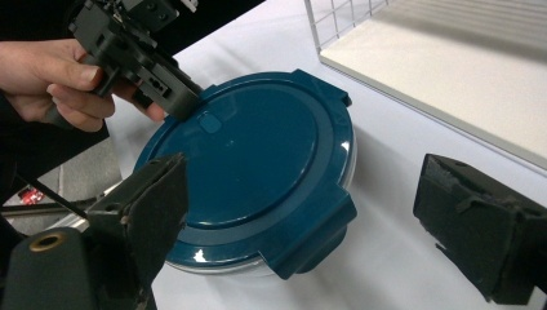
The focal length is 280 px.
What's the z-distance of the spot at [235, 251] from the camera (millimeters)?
Roughly 131mm
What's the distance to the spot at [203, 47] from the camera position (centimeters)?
Roughly 43.7cm
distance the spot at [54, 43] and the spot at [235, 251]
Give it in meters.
Roughly 0.254m
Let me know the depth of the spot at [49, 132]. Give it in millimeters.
Roughly 1147mm
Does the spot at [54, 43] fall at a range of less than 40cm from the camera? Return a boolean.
True
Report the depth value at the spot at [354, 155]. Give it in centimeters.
Roughly 15.0cm
